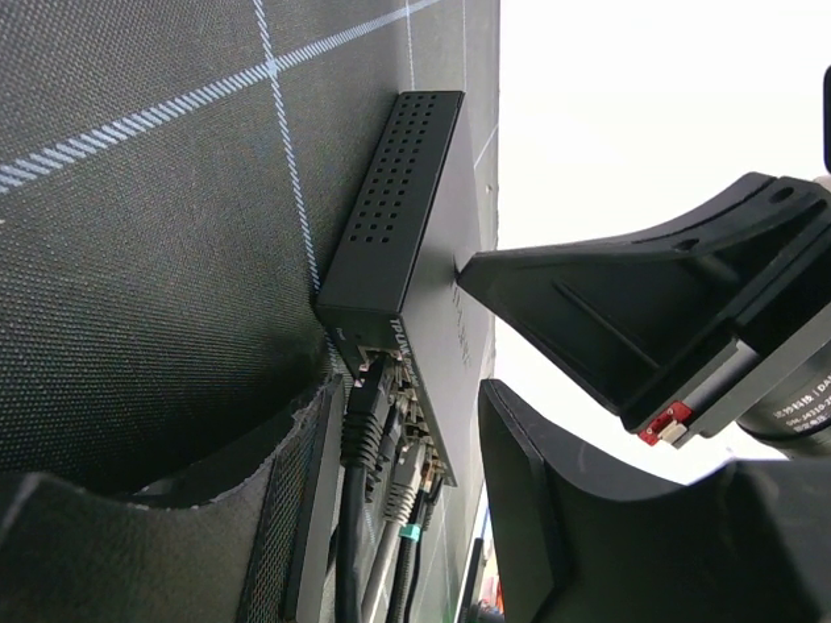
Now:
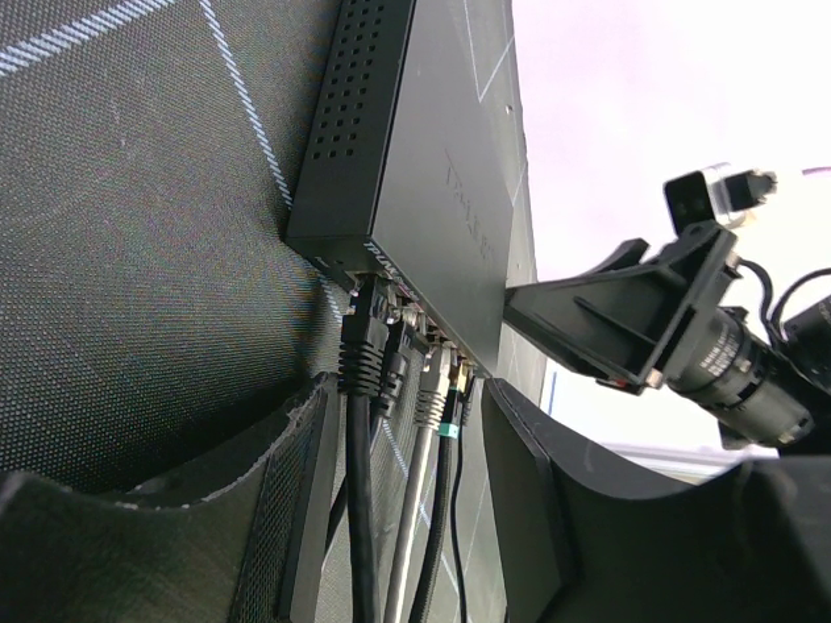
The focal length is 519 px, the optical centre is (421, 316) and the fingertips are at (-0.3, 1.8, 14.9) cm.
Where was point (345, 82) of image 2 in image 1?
[389, 172]
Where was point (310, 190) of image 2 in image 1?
[344, 267]
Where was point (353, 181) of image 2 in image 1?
[386, 264]
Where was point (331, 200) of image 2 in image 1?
[361, 276]
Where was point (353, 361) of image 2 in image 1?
[357, 431]
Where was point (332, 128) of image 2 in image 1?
[370, 217]
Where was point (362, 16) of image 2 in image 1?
[411, 118]
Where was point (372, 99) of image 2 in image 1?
[413, 187]
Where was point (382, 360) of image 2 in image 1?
[381, 436]
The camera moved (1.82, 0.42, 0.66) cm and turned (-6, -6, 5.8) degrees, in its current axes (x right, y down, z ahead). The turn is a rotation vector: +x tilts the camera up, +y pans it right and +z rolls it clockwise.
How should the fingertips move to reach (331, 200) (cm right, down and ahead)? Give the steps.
In image 1: (361, 276)
Lens distortion: small
Without the rotation = (361, 276) rotated by (6, 6, -5.8) degrees = (409, 225)
Disparity in x = 409 - 331 = 78 px
Pixels from centre = 409 - 421 = -12 px
Depth = (focal length * move right - pixels from centre * move ahead) / disparity = (519 * 1.82 - (-12) * 0.66) / 78 = (944.58 - (-7.92)) / 78 = 952.5 / 78 = 12.2 cm
Right of the camera = (x - centre x) * depth / focal length = (331 - 421) * 12.2 / 519 = -2.1 cm
Down from the camera = (y - centre y) * depth / focal length = (200 - 316) * 12.2 / 519 = -2.7 cm
From the fingertips = (right, down, depth) - fingertips = (-2.1, -2.7, 12.2) - (-0.3, 1.8, 14.9) = (-1.8, -4.5, -2.7) cm
Between the fingers? no
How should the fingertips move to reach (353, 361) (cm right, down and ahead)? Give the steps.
In image 1: (357, 431)
Lens distortion: small
Without the rotation = (357, 431) rotated by (6, 6, -5.8) degrees = (421, 378)
Disparity in x = 421 - 353 = 68 px
Pixels from centre = 421 - 421 = 0 px
Depth = (focal length * move right - pixels from centre * move ahead) / disparity = (519 * 1.82 - 0 * 0.66) / 68 = (944.58 - 0) / 68 = 944.58 / 68 = 13.9 cm
Right of the camera = (x - centre x) * depth / focal length = (353 - 421) * 13.9 / 519 = -1.8 cm
Down from the camera = (y - centre y) * depth / focal length = (361 - 316) * 13.9 / 519 = 1.2 cm
From the fingertips = (right, down, depth) - fingertips = (-1.8, 1.2, 13.9) - (-0.3, 1.8, 14.9) = (-1.5, -0.6, -1.0) cm
Between the fingers? maybe
